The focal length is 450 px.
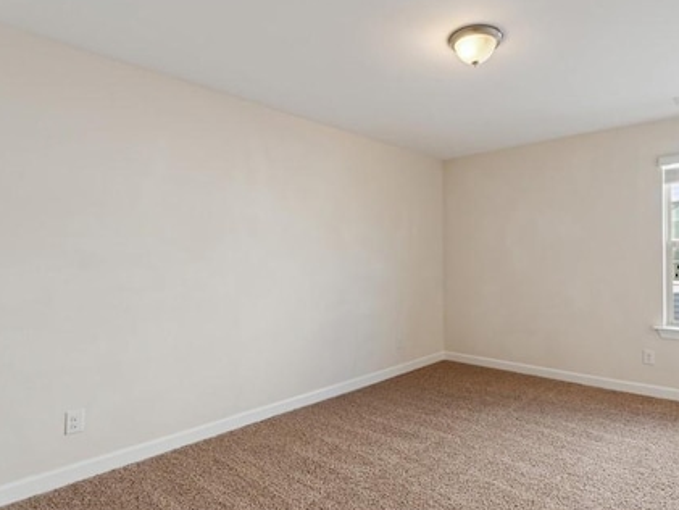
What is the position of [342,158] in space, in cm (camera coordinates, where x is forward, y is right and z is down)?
(420, 6, -89)

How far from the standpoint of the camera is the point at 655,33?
2196 mm

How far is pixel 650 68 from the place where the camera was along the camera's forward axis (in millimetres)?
2607

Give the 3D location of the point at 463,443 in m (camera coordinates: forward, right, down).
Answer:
(2.92, 0.85, 1.27)

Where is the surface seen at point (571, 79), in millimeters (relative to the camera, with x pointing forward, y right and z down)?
(2832, 1573, -1181)

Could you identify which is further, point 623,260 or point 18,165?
point 623,260

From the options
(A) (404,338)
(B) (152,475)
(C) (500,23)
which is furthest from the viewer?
(A) (404,338)

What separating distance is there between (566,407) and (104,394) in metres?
3.33

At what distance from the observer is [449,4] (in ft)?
6.80

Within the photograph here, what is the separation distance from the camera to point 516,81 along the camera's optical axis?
2915 millimetres

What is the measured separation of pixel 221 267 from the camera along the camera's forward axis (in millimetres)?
3372

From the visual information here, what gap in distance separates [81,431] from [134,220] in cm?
126

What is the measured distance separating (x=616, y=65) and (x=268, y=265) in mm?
2814

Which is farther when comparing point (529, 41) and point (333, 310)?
point (333, 310)

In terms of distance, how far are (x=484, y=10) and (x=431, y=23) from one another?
0.91ft

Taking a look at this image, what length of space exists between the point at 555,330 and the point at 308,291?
2.49 metres

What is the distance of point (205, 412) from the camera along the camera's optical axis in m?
3.26

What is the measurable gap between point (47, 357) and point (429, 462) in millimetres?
2249

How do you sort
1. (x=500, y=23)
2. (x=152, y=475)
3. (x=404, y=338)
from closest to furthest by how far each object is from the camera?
(x=500, y=23), (x=152, y=475), (x=404, y=338)

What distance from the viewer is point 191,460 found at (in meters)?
2.89

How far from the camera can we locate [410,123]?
12.9 feet

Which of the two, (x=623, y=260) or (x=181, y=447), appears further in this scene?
(x=623, y=260)

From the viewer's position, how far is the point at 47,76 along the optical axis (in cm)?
267
